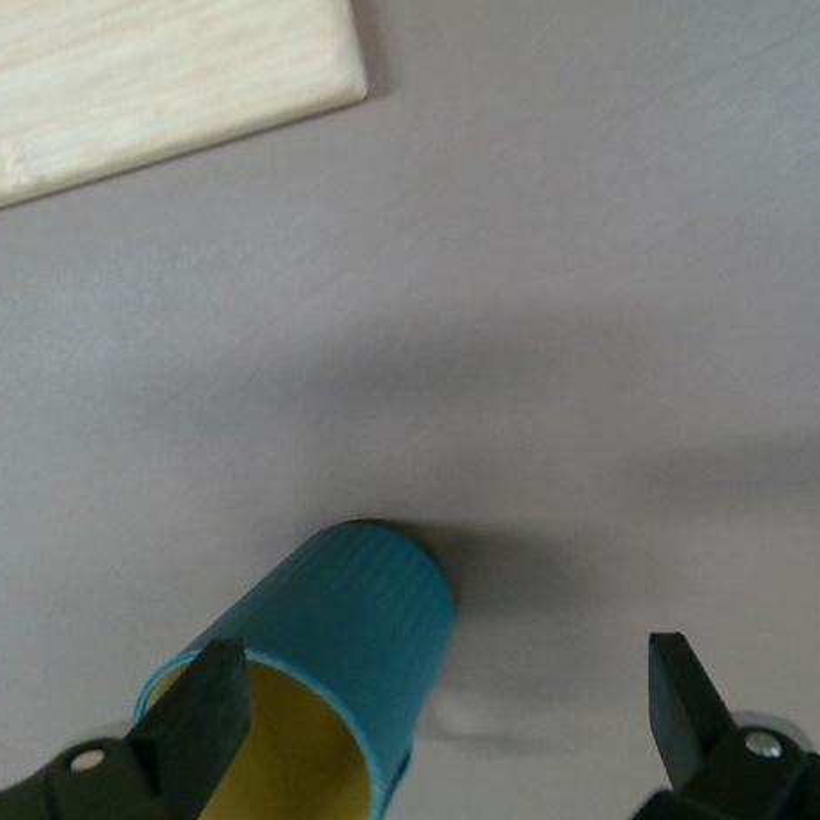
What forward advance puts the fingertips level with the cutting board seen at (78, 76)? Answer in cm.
~10.4 centimetres
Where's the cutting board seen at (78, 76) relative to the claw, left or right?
Left
